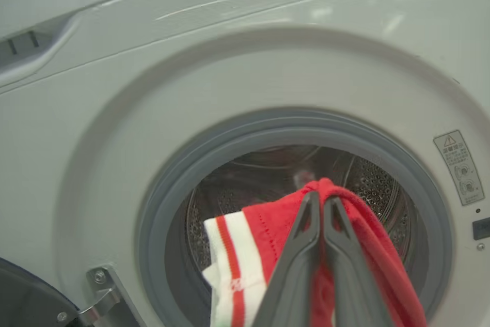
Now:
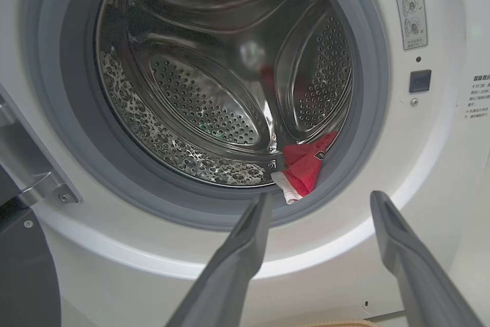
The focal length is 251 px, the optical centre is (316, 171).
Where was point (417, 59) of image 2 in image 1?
[477, 211]
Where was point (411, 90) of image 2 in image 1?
[476, 237]
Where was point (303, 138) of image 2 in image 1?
hidden
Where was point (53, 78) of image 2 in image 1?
[157, 261]
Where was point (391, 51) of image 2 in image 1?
[450, 209]
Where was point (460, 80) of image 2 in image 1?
out of view
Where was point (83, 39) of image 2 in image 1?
[179, 218]
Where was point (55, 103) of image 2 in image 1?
[155, 281]
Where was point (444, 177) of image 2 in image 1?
out of view
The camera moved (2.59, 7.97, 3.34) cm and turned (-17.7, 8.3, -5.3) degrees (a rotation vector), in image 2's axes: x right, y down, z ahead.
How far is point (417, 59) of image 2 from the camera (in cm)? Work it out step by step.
Same point in image 1: (477, 211)
Lens distortion: small
Corrected for the turn = (477, 211) rotated by (17.7, -8.3, 5.3) degrees = (428, 145)
Disparity in y = 145 - 59 = 86 px
Pixels from centre = 145 - 171 = -26 px
Depth = (focal length × move down - pixels from centre × move ahead) / disparity = (251 × 7.97 - (-26) × 3.34) / 86 = (2000.47 - (-86.84)) / 86 = 2087.31 / 86 = 24.3 cm
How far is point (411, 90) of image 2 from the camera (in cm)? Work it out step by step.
Same point in image 1: (476, 237)
Lens distortion: small
Corrected for the turn = (476, 237) rotated by (17.7, -8.3, 5.3) degrees = (422, 167)
Disparity in y = 167 - 90 = 77 px
Pixels from centre = 167 - 171 = -4 px
Depth = (focal length × move down - pixels from centre × move ahead) / disparity = (251 × 7.97 - (-4) × 3.34) / 77 = (2000.47 - (-13.36)) / 77 = 2013.83 / 77 = 26.2 cm
